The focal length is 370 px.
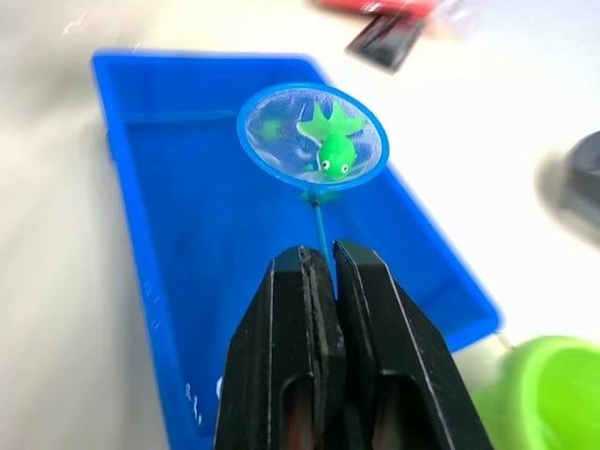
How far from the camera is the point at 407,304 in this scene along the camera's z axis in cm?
6.7

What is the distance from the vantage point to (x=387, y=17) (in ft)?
2.119

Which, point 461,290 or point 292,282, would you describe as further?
point 461,290

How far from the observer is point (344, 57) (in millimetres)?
533

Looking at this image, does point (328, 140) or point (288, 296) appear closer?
point (288, 296)

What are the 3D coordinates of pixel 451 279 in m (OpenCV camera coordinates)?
(0.096, 0.037, 0.229)

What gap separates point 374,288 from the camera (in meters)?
0.069

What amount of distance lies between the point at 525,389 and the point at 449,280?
0.078 m

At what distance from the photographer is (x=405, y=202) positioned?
256 millimetres

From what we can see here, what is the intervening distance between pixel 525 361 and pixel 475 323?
1.37 inches

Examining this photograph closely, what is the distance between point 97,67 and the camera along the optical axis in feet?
0.912

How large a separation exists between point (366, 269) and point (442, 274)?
181 mm

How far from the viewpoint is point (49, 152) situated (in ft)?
0.978

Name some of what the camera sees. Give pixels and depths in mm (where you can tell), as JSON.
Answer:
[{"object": "green fish", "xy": [331, 149], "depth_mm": 178}, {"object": "net", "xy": [311, 138]}]

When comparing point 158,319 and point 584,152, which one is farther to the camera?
point 584,152

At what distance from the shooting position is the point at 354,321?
0.065 meters

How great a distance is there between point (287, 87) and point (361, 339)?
156mm

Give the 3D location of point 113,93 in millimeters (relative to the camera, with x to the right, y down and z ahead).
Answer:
(-138, -95, 273)
